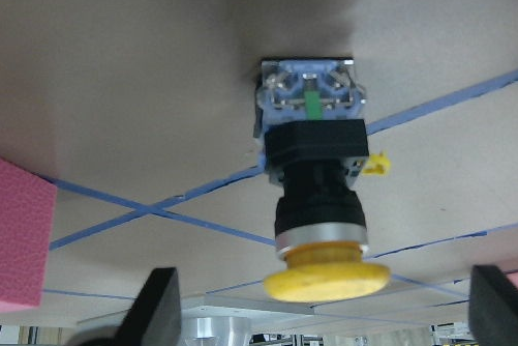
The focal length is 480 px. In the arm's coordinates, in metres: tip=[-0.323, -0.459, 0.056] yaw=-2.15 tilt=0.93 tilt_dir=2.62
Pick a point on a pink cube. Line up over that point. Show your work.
Pink cube: at (1, 205)
Going straight down, the gripper lands at: (305, 96)
Offset right in the image ≈ -0.132 m
Offset up in the image ≈ -0.030 m
Image right, in the arm's axes = (cos(yaw), sin(yaw)) = (cos(-2.15), sin(-2.15)) = (-0.547, -0.837)
Image up, in the arm's axes = (-sin(yaw), cos(yaw)) = (0.837, -0.547)
Move = offset right * image right + offset up * image up = -0.132 * (-0.547, -0.837) + (-0.030) * (0.837, -0.547) = (0.047, 0.127) m
Goal = tip + move = (-0.323, -0.459) + (0.047, 0.127) = (-0.276, -0.332) m
Distance to move = sqrt(0.047^2 + 0.127^2) = 0.135 m
Lined up to begin with (within 0.02 m)? 0.135 >= 0.02, so no
